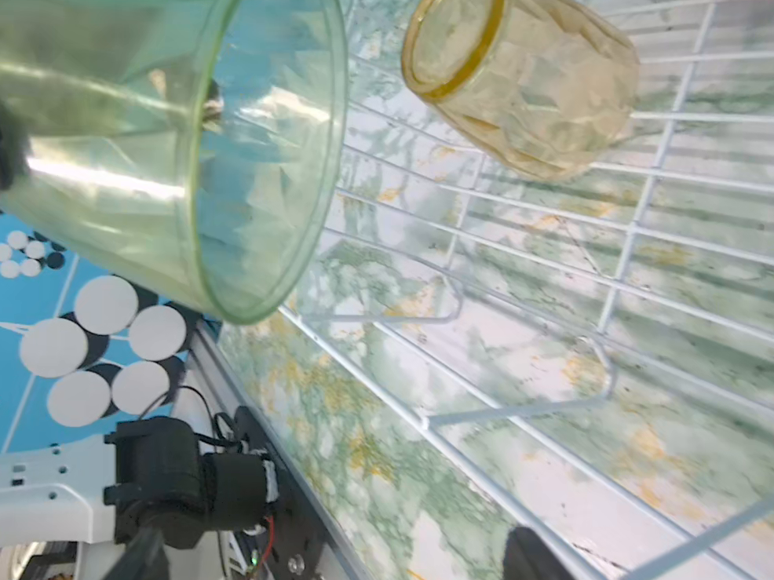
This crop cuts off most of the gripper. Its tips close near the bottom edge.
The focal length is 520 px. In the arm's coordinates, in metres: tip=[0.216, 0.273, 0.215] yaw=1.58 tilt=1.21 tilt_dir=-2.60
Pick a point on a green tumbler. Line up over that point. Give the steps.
Green tumbler: pixel (157, 67)
Going straight down, the gripper lands at: (756, 541)
Gap right in the picture ~ 0.008 m (measured in the arm's xy plane; from this camera angle, the point appears left of the landing spot)
Gap up in the picture ~ 0.077 m
Picture right, in the arm's axes = (cos(yaw), sin(yaw)) = (cos(1.58), sin(1.58)) = (-0.009, 1.000)
Picture up, in the arm's axes = (-sin(yaw), cos(yaw)) = (-1.000, -0.009)
Move = gap right * picture right + gap up * picture up = 0.008 * (-0.009, 1.000) + 0.077 * (-1.000, -0.009) = (-0.077, 0.007) m
Target = tip + move = (0.216, 0.273) + (-0.077, 0.007) = (0.139, 0.280) m
Length of the move = sqrt((-0.077)**2 + 0.007**2) = 0.077 m
Lined up to begin with (within 0.02 m)? 0.077 >= 0.02, so no
